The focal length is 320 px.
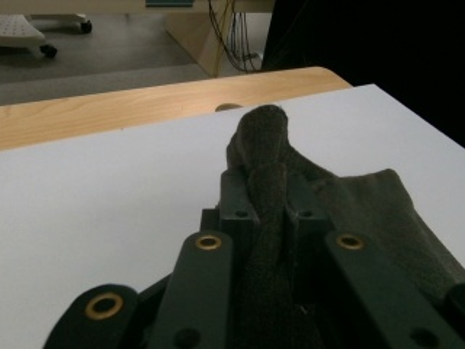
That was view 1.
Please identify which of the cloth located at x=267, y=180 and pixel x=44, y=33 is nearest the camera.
cloth located at x=267, y=180
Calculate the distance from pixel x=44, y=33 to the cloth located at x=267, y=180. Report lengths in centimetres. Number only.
196.6
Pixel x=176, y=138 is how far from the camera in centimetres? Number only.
31.2
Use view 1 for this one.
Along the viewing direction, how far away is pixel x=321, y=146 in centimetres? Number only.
35.2
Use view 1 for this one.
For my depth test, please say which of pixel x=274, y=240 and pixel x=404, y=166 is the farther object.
pixel x=404, y=166
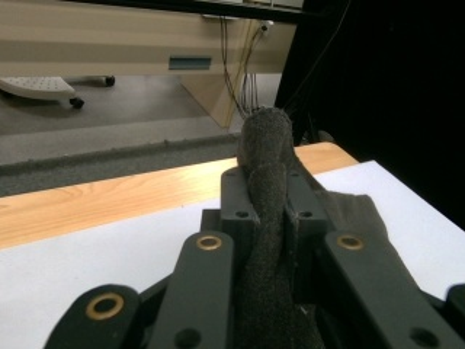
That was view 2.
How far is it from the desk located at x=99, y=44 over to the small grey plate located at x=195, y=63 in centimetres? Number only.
42.8
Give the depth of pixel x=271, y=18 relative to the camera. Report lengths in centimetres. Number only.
110.0
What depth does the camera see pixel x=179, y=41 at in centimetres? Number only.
135.7
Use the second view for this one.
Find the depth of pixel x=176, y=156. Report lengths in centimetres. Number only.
150.2
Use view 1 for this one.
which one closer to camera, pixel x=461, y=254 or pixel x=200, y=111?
pixel x=461, y=254
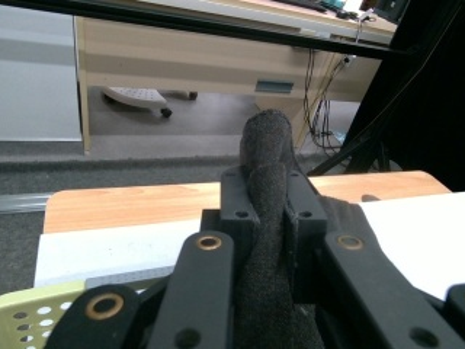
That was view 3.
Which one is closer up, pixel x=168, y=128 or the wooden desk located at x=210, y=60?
wooden desk located at x=210, y=60
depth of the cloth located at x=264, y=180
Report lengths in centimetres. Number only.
9.2
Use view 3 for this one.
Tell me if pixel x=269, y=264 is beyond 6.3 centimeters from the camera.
yes
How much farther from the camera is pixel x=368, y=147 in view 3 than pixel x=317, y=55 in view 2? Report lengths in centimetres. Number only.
26.0
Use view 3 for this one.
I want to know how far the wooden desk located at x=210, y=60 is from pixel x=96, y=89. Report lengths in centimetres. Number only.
90.9
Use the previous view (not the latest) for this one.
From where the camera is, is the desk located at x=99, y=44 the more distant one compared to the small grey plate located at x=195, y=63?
no
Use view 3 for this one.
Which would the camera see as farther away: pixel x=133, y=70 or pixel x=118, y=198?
pixel x=133, y=70
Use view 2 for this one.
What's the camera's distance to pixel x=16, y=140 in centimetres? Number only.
134.0
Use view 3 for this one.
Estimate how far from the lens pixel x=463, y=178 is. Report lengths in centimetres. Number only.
139.6
